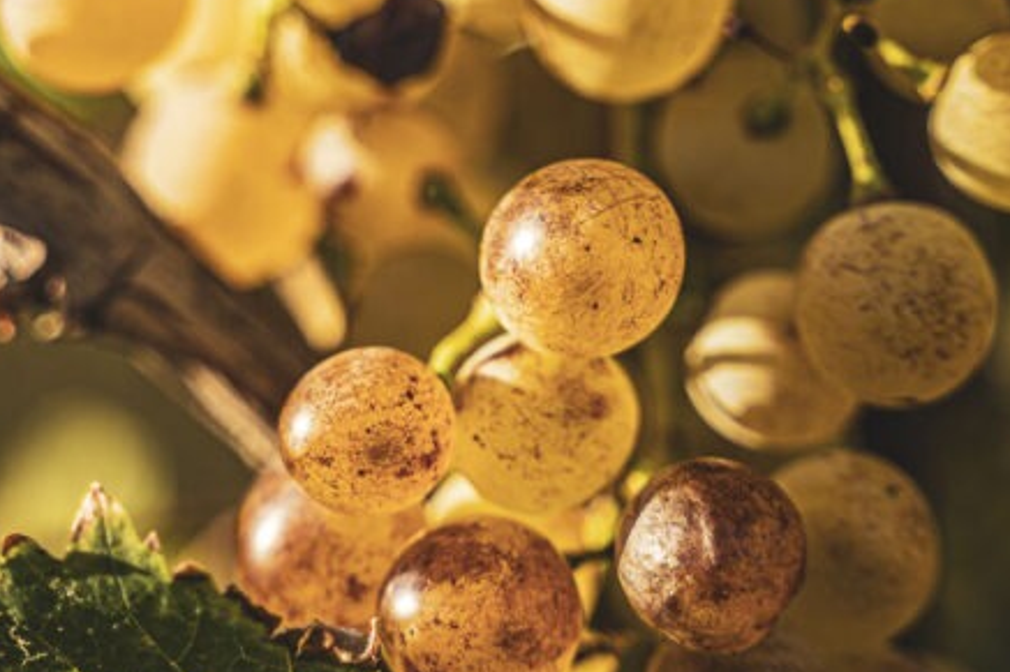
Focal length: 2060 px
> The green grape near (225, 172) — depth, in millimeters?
145 mm
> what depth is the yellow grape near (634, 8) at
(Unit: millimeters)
126 mm
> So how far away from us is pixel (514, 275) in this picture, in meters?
0.115 m
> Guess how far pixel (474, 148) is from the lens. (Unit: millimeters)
150 mm
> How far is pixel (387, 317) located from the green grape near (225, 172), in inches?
0.6 in
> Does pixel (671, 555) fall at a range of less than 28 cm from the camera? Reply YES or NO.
YES
